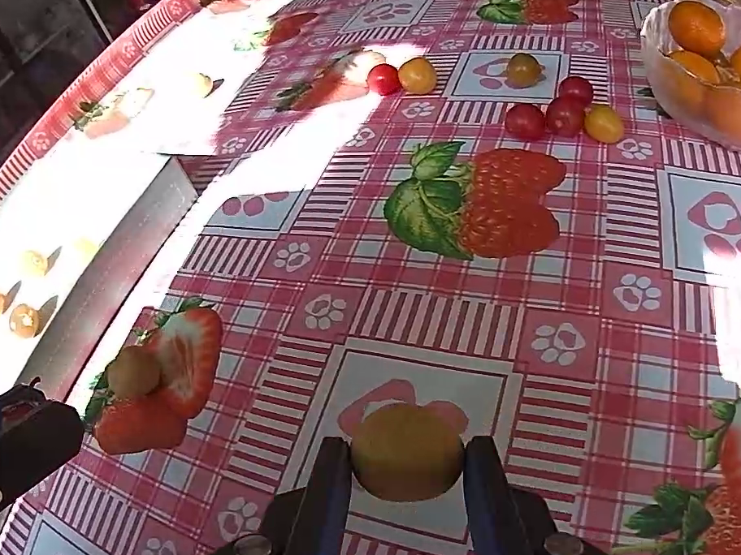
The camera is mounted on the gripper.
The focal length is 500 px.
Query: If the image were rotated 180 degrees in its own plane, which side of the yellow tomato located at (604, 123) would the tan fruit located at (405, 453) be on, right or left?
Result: Right
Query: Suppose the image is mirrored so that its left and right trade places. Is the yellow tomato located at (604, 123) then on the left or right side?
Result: Left
